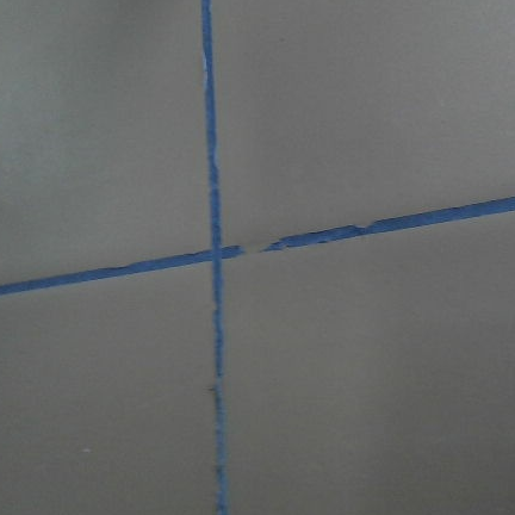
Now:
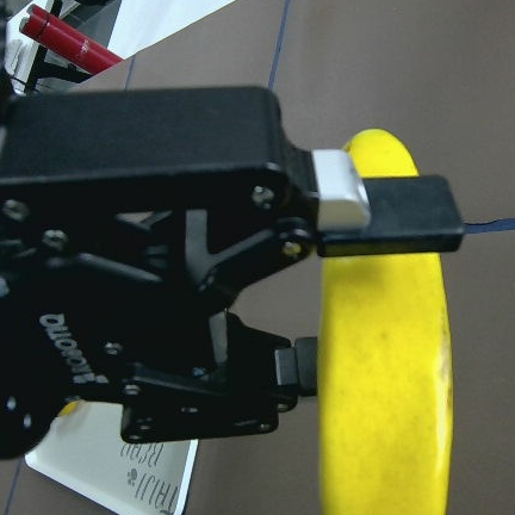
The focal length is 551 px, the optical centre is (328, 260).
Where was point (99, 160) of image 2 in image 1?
moved
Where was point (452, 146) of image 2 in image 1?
[91, 193]
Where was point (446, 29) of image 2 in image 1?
[77, 76]
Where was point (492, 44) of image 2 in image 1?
[118, 96]
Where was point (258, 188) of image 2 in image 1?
out of view
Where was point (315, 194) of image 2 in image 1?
out of view
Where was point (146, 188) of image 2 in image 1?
moved
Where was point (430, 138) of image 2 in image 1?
[72, 186]
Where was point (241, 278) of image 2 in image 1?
moved
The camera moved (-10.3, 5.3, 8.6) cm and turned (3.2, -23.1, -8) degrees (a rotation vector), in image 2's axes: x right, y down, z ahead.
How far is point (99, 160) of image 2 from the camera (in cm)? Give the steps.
In image 1: it moved, so can't triangulate
Depth by eye ~ 11.5 cm
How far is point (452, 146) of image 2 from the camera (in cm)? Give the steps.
In image 1: (91, 193)
Lens distortion: small
Without the rotation = (91, 193) rotated by (-3.2, 23.1, 8) degrees = (335, 214)
Disparity in x = 335 - 452 = -117 px
Pixels from centre = 335 - 328 = 7 px
Depth = (focal length * move right - pixels from centre * move ahead) / disparity = (551 * (-10.3) - 7 * 8.6) / (-117) = (-5675.3 - 60.2) / (-117) = -5735.5 / (-117) = 49.0 cm
